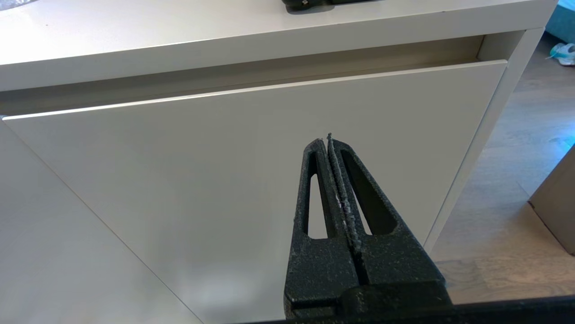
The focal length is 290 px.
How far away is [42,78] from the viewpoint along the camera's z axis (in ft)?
0.779

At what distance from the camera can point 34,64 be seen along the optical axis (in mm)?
233

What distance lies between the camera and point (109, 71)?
23.8 cm

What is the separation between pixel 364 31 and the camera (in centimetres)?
22.6

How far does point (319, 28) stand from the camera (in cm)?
22.7
